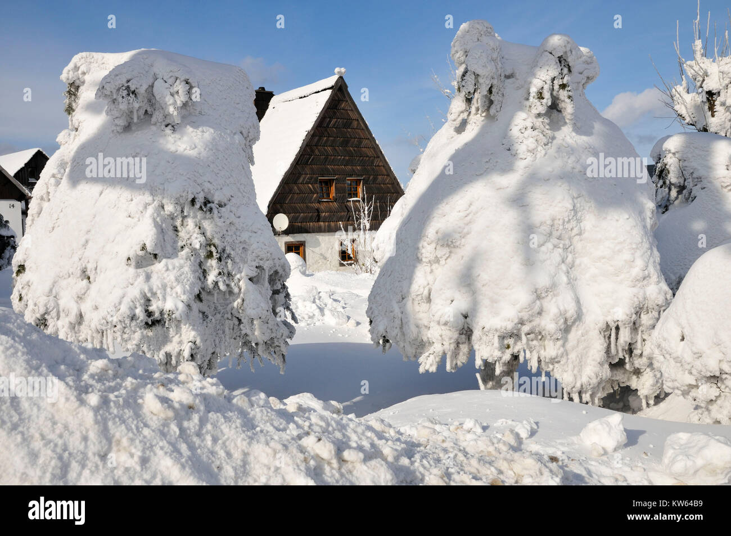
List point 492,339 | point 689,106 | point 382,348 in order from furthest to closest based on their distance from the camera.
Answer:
1. point 689,106
2. point 382,348
3. point 492,339

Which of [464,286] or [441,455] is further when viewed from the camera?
[464,286]

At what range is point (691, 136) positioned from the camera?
259 inches

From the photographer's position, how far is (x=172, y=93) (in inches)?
213

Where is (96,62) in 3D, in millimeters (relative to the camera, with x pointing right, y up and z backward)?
(-3239, 2476, -6062)

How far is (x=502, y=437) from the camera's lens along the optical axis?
3432 millimetres

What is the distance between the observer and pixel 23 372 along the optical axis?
89.4 inches

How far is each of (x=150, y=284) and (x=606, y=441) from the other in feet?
13.4

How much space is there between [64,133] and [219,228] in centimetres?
260

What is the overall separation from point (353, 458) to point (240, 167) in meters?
4.05

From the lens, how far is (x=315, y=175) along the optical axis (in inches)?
693

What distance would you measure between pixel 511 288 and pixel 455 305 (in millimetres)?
580

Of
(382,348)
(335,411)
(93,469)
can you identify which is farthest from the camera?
(382,348)

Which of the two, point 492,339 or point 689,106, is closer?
point 492,339

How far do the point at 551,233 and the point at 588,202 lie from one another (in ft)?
1.91

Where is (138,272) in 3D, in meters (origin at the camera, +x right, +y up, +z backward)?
(-2.20, -0.04, -4.86)

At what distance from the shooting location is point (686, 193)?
6.51 meters

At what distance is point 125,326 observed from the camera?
15.7 ft

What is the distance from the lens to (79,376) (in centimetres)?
251

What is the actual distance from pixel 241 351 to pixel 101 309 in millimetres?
1468

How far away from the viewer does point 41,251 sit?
5.45 meters

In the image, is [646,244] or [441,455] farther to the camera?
[646,244]

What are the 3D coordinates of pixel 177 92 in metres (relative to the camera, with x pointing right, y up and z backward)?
(-2.02, 1.88, -5.40)
